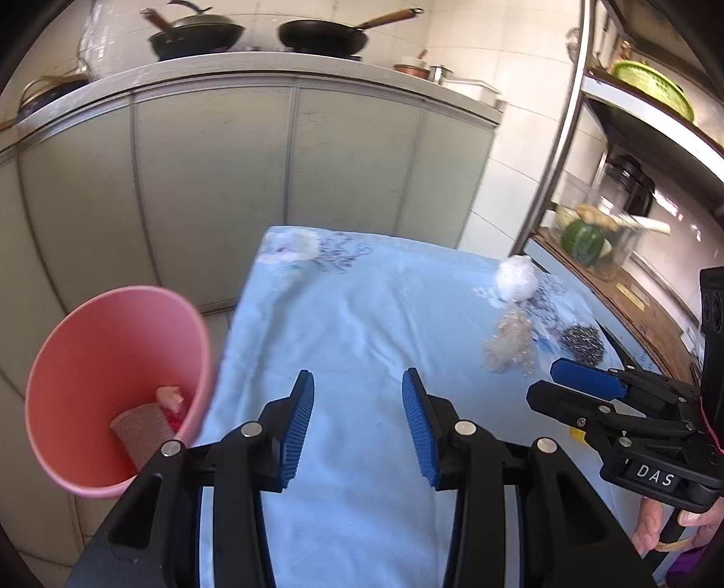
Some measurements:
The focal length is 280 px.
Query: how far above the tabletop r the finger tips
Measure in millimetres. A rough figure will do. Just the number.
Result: 78
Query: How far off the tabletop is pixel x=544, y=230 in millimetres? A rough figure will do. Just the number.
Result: 56
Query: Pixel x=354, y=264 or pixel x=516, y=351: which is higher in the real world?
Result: pixel x=516, y=351
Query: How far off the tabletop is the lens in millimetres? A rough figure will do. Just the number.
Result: 189
